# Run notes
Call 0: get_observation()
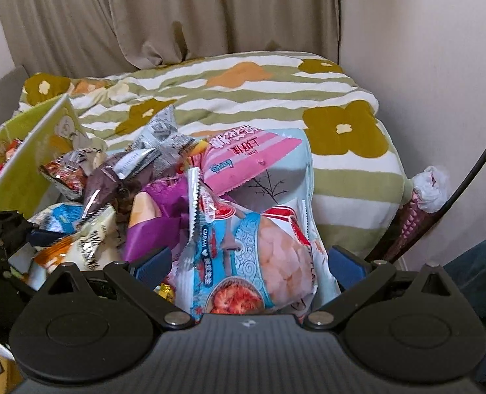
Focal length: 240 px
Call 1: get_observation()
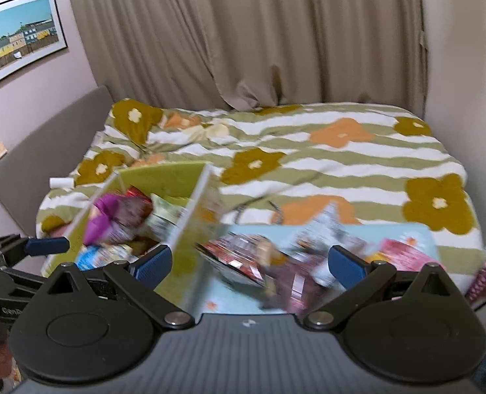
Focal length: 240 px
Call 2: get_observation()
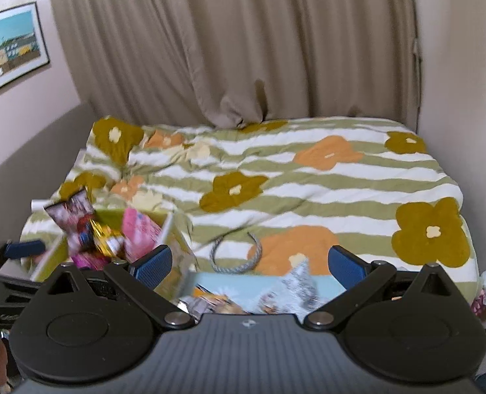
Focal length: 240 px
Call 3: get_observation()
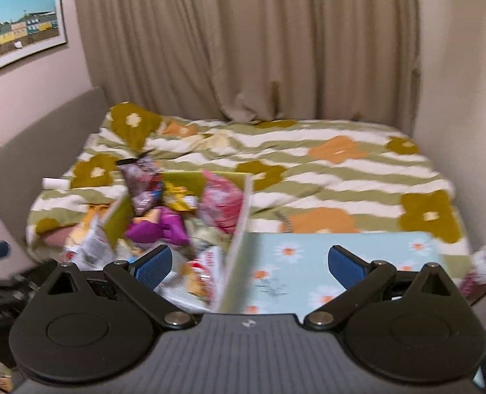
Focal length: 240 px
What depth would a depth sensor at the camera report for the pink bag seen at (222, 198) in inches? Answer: 15.0
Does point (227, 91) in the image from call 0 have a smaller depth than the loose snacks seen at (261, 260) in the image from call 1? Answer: no
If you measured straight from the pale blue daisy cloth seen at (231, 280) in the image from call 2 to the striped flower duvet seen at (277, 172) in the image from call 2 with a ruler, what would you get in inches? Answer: 22.1
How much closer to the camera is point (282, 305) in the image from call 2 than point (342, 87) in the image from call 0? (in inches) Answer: 19.2
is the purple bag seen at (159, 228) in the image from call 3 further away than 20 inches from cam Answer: no
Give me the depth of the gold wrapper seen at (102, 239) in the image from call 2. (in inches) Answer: 14.0
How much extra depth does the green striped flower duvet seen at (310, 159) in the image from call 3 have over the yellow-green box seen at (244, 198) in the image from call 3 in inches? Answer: 23.4
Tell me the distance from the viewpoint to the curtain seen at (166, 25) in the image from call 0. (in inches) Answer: 39.2
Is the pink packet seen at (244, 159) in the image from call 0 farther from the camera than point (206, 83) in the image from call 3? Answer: no
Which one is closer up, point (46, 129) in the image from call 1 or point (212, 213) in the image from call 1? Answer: point (212, 213) in the image from call 1
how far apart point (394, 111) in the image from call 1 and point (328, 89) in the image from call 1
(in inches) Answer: 16.2
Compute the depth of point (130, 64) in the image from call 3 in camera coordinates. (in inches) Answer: 49.8
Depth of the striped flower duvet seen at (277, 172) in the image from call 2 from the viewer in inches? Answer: 34.8
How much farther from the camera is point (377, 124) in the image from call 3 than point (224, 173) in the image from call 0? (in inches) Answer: 41.4
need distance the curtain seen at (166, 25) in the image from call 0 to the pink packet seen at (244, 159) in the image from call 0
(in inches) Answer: 47.7
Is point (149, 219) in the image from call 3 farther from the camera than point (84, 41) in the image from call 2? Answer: no
